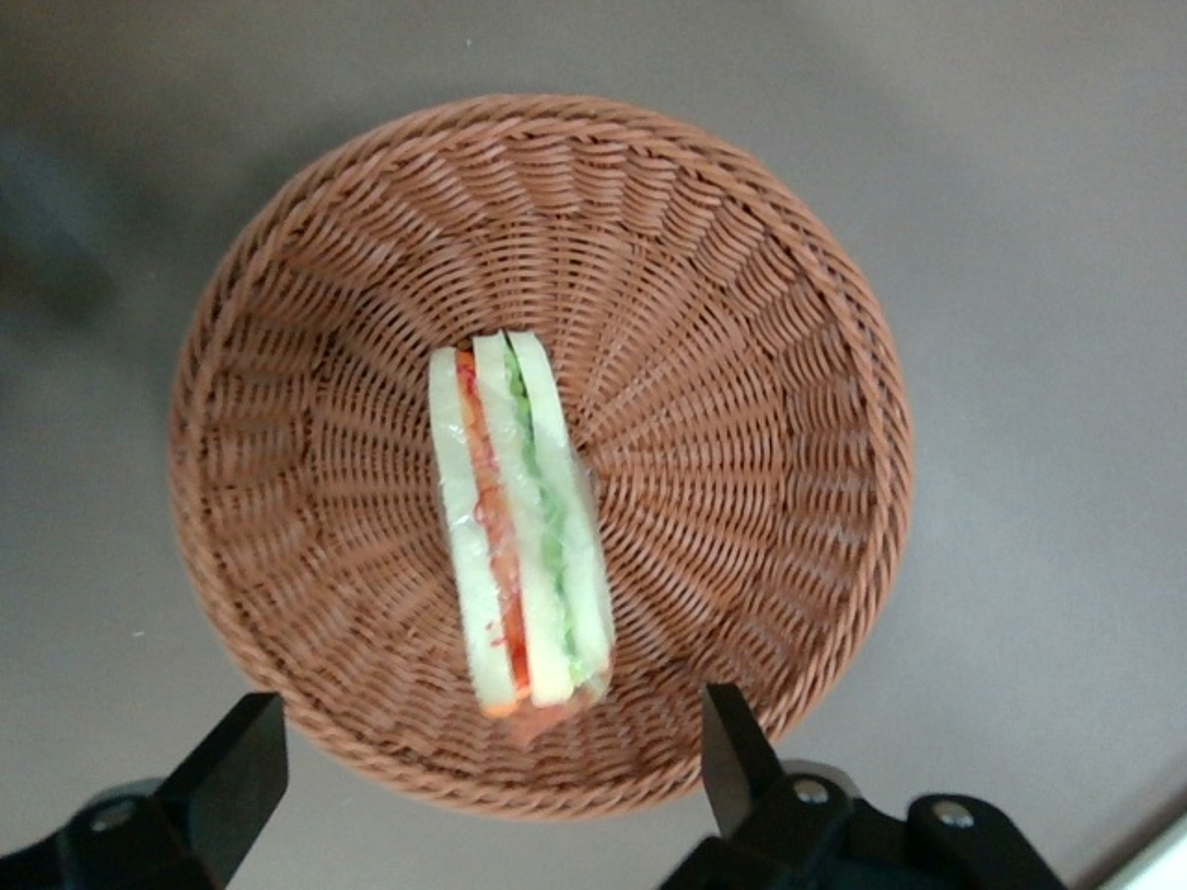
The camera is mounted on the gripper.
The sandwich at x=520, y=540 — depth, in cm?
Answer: 25.2
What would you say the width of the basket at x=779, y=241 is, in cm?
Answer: 28.9
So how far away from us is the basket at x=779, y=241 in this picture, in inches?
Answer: 10.6
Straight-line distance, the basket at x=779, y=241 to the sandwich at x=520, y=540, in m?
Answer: 0.147
